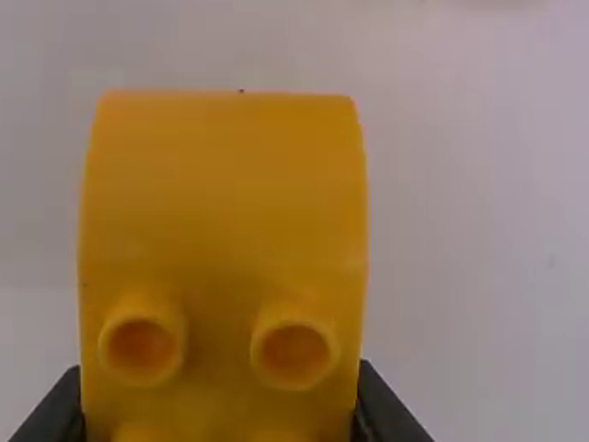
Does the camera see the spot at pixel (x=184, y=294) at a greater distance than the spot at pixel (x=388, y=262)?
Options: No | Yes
No
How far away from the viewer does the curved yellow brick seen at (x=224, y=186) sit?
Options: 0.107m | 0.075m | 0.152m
0.075m
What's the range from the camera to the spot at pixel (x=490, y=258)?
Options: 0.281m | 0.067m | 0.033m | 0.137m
0.137m
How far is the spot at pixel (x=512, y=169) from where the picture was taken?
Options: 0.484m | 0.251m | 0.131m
0.131m
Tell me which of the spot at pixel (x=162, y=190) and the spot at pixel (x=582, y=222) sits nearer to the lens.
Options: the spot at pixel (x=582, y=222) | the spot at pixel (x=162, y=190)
the spot at pixel (x=162, y=190)
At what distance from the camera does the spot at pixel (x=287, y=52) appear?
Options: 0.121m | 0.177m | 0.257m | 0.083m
0.121m
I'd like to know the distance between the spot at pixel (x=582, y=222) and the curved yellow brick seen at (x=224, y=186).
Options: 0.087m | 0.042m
0.087m
